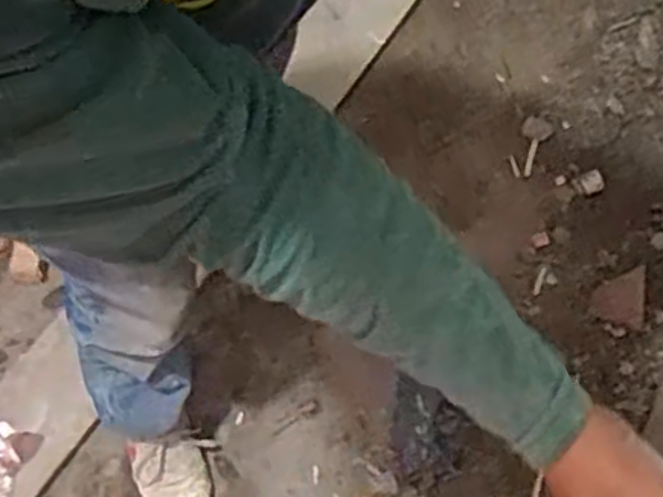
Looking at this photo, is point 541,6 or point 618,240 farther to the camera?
point 541,6

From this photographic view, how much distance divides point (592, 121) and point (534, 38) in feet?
0.590

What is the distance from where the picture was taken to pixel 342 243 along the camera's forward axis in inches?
17.39

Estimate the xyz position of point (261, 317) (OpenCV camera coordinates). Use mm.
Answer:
(-108, 107, 1357)

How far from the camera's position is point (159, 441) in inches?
48.28

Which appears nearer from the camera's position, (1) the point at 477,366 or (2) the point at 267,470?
(1) the point at 477,366

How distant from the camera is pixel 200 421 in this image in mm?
1274

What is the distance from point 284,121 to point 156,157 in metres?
0.096

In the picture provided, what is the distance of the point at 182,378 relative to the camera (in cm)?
110.1

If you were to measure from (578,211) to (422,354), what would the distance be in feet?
3.341

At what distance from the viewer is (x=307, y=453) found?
1284 millimetres

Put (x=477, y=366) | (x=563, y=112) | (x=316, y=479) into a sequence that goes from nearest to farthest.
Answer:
(x=477, y=366)
(x=316, y=479)
(x=563, y=112)

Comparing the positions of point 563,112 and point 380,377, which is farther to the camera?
point 563,112

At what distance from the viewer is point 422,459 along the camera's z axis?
1.260 metres

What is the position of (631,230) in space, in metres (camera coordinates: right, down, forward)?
(0.461, -0.026, 1.361)

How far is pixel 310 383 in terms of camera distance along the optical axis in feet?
4.318

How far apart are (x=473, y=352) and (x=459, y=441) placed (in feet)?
2.840

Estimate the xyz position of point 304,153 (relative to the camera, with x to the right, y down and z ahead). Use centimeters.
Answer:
(-1.4, -4.8, 45.1)

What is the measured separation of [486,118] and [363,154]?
40.95 inches

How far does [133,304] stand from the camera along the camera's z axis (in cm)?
87.0

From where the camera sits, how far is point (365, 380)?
4.273 feet

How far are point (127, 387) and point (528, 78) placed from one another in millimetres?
840

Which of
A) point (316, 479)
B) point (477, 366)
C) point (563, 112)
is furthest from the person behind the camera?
point (563, 112)
